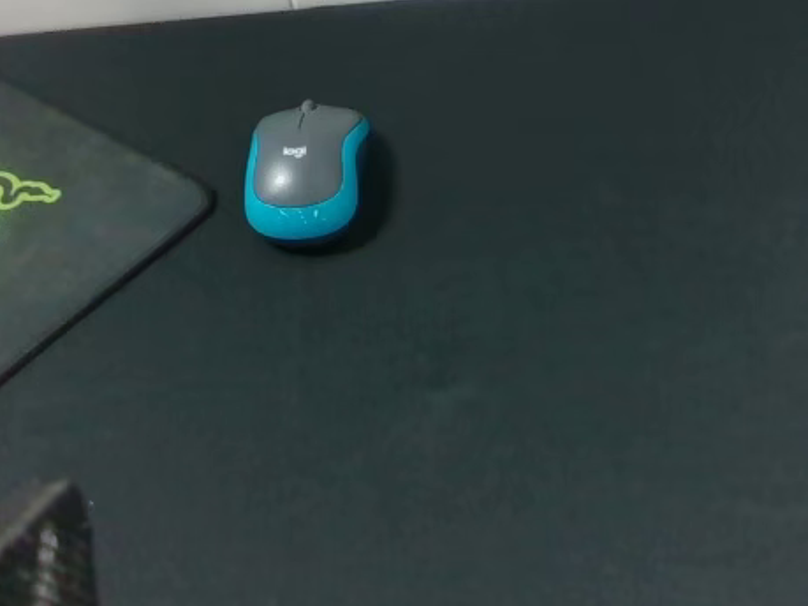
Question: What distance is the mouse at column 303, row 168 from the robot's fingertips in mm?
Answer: ~392 mm

